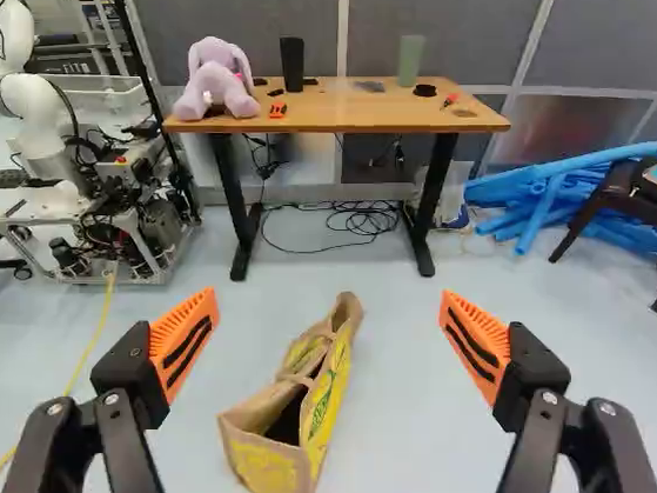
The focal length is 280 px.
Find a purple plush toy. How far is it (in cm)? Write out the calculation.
Location: (214, 77)
Edge pixels: (211, 36), (215, 104)
Span in pixels = √((215 − 211)² + (104 − 36)²) = 68 px
Real span ≈ 20.7 cm
Depth = focal length × real span ÷ span in pixels = 280 × 20.7 ÷ 68 = 85.2 cm
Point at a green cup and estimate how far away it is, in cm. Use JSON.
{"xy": [411, 59], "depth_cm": 113.6}
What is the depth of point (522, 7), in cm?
116.0
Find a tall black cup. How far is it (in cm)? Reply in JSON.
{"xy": [292, 62], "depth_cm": 99.4}
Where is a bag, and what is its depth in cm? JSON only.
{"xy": [328, 405], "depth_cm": 74.4}
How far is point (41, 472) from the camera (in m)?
0.08
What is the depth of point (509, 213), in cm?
153.5
